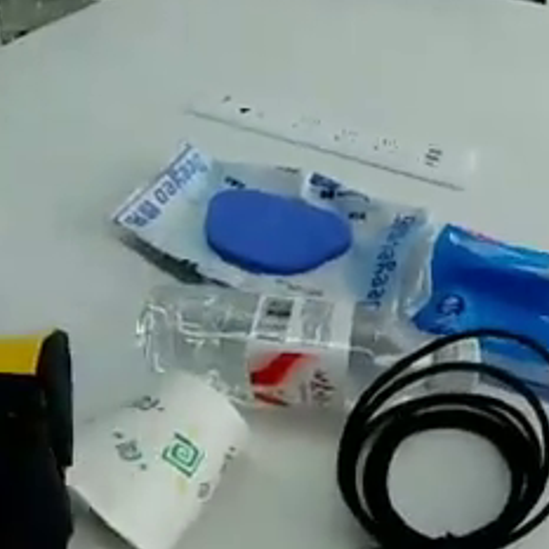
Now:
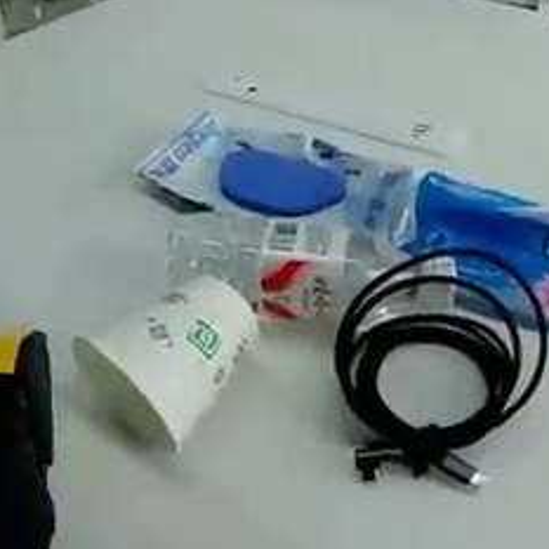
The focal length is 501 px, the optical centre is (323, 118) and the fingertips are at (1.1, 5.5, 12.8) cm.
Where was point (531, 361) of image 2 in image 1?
out of view
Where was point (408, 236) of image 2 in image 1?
[422, 302]
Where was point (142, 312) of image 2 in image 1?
[109, 423]
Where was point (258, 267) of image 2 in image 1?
[245, 358]
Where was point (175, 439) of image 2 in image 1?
out of view
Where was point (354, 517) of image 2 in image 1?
out of view
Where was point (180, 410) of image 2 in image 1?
[158, 534]
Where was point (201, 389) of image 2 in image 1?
[182, 509]
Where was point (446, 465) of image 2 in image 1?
out of view
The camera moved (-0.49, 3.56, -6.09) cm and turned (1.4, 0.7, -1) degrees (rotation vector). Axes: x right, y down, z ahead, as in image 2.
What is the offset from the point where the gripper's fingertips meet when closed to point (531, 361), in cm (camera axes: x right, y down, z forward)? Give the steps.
Same point in image 1: out of view, so can't triangulate
Depth by eye ≈ 27.4 cm
Right of the camera ≈ 13.3 cm
Down from the camera ≈ 15.6 cm
From the fingertips = (right, down, depth) − fingertips = (13.3, 15.6, 27.4) − (1.1, 5.5, 12.8) = (12.2, 10.1, 14.6) cm
Between the fingers? no
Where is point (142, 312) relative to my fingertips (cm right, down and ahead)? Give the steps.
Same point in image 1: (109, 423)
Lens distortion: too large to triangulate
Depth by eye ≈ 22.9 cm
Right of the camera ≈ -9.2 cm
Down from the camera ≈ 9.9 cm
From the fingertips = (right, down, depth) − fingertips = (-9.2, 9.9, 22.9) − (1.1, 5.5, 12.8) = (-10.3, 4.4, 10.1) cm
Between the fingers? no
